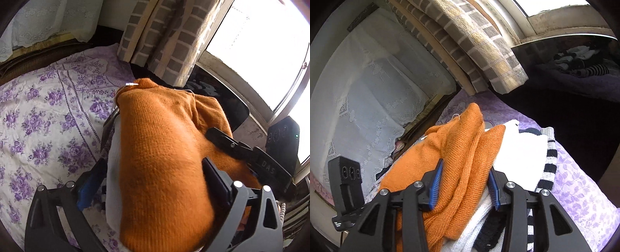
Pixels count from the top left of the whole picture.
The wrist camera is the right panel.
how much further is the surface at x=552, y=102 than the surface at x=432, y=216 from the cam
In m, please.
=> about 0.245 metres
Depth estimate for the surface at x=543, y=107, please. In m, please.
=> about 0.328 metres
distance from camera to the surface at x=486, y=98 in m?
=> about 0.455 metres
Tell me: the surface at x=488, y=69 or the surface at x=514, y=36, which is nearer the camera?
=> the surface at x=488, y=69
Could you estimate how far the surface at x=493, y=154 is from the camera in m?
=> about 0.110 metres
what is distance between the surface at x=493, y=154 and the surface at x=514, y=36
In m, please.
=> about 0.428 metres
